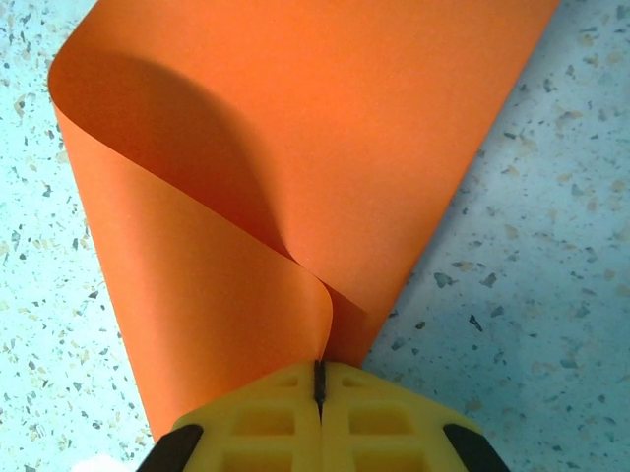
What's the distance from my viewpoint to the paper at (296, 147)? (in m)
0.090 m

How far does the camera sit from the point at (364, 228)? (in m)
0.088 m

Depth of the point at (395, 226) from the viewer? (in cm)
8.7 cm

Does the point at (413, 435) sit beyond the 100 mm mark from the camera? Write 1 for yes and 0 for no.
0

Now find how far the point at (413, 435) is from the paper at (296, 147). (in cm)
6.3 cm

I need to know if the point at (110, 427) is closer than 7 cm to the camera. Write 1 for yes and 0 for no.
0

